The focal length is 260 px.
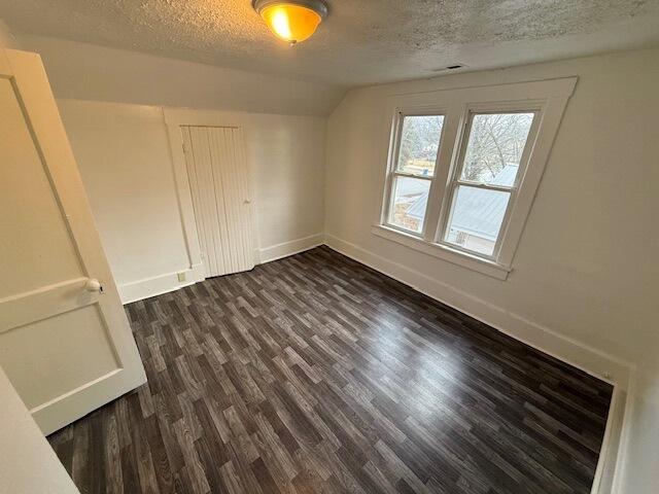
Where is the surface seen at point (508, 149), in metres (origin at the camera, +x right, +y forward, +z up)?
(1.57, 2.27, 0.86)

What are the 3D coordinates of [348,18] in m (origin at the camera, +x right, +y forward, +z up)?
(0.09, 1.24, 1.10)

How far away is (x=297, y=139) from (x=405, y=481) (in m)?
3.59

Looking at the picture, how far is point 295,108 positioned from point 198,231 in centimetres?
192

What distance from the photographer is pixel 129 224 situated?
2617mm

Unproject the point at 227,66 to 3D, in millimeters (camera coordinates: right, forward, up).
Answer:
(-877, 2205, 1547)

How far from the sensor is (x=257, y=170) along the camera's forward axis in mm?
3324

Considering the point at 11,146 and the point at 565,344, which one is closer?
the point at 11,146

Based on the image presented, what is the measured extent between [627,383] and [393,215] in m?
2.45

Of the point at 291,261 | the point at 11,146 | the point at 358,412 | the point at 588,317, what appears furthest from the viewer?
the point at 291,261

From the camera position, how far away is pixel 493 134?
2.34 metres

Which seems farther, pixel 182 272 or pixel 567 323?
pixel 182 272

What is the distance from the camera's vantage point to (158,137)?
100 inches

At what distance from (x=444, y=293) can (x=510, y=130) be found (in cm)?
169

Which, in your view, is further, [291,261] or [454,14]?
[291,261]

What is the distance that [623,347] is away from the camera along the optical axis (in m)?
1.91

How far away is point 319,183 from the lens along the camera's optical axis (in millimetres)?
4031

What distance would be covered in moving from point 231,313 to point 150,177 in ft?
5.24

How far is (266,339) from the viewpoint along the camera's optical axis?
231 centimetres

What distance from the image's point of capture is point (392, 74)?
2428 mm

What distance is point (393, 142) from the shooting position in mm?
3051

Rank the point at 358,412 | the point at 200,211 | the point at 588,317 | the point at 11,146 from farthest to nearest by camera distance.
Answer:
the point at 200,211, the point at 588,317, the point at 358,412, the point at 11,146

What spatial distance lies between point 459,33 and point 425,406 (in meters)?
2.27
